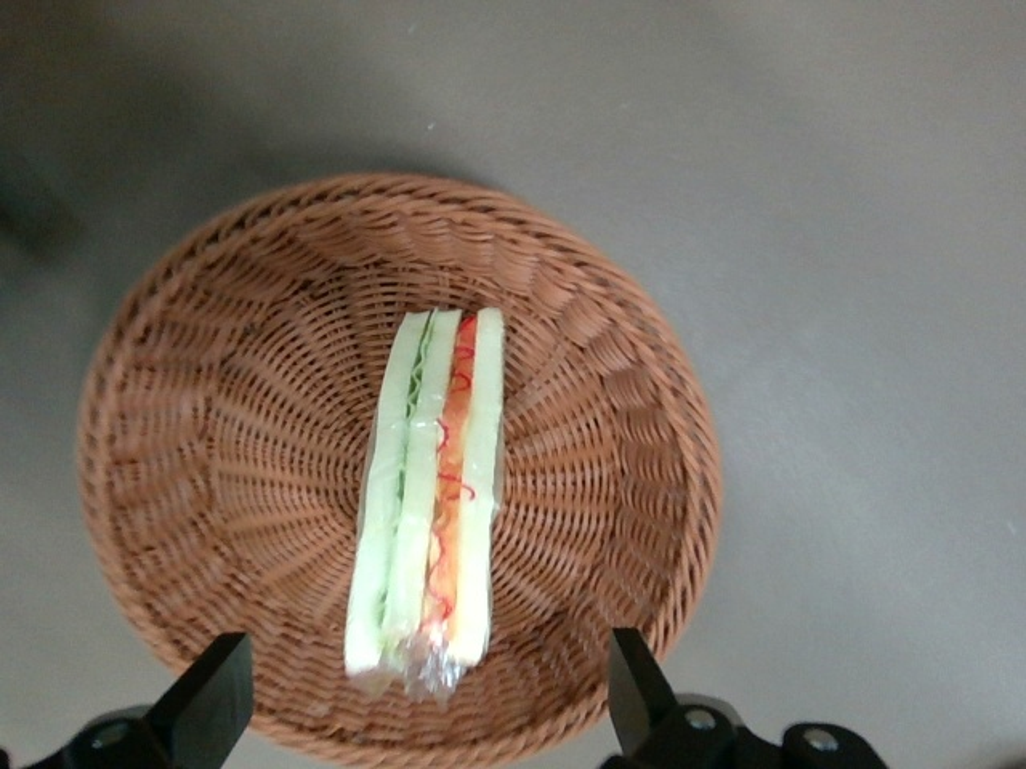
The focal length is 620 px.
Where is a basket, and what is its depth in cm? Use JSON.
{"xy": [194, 434], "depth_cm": 31.4}
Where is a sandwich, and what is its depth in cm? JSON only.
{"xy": [430, 499], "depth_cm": 23.8}
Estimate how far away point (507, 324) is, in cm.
29.8
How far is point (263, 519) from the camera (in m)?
0.327
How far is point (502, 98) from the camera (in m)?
0.287
